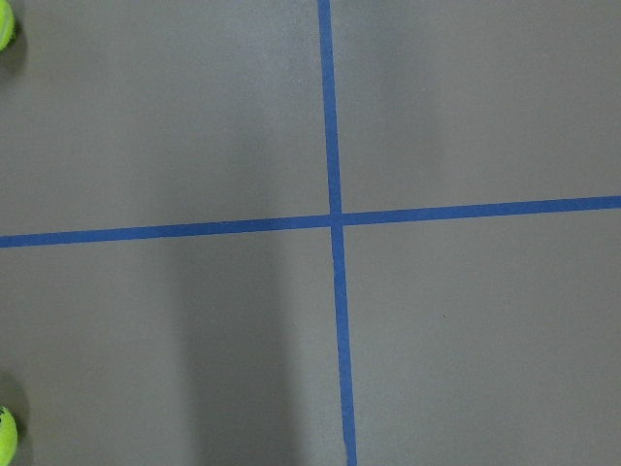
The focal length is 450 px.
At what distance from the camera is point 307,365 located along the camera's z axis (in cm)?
37.3

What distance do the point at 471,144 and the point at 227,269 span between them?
0.227 m

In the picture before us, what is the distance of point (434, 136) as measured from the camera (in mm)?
369

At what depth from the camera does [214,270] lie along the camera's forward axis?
0.377 m

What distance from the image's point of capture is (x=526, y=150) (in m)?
0.365

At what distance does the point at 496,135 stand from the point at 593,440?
0.851 feet

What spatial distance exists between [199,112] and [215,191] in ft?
0.227

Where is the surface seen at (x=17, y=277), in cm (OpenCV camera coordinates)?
(-25.3, 4.0, 38.6)

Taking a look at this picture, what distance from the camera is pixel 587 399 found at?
0.361 m

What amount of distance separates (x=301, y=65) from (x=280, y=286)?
186 mm

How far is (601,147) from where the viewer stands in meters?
0.362

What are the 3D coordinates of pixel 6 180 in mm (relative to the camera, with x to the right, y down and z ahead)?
(-264, -45, 387)

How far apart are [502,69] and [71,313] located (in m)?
0.415

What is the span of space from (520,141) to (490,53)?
7.6 cm

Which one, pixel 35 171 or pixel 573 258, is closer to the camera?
pixel 573 258

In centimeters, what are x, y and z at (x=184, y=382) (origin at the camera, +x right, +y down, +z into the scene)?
(-10.6, 12.8, 37.8)

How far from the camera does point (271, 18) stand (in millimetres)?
377

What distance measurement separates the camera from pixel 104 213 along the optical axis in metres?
0.383

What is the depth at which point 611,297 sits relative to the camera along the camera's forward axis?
0.360 metres
